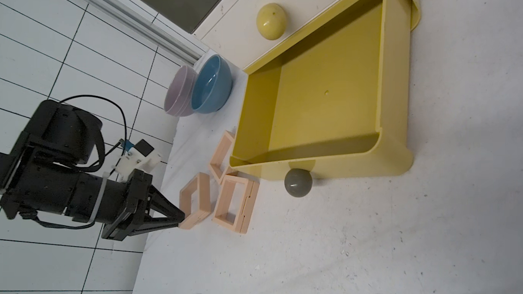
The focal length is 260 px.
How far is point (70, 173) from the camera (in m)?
0.321
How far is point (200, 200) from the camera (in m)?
0.429
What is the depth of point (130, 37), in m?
0.672
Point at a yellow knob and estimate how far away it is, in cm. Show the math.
Position in the image: (272, 16)
Edge pixels: (256, 21), (286, 21)
Span in pixels = 286 − 256 = 30 px
True span ≈ 2.8 cm
Distance from the camera = focal length × true span ÷ span in pixels = 260 × 2.8 ÷ 30 = 24.3 cm
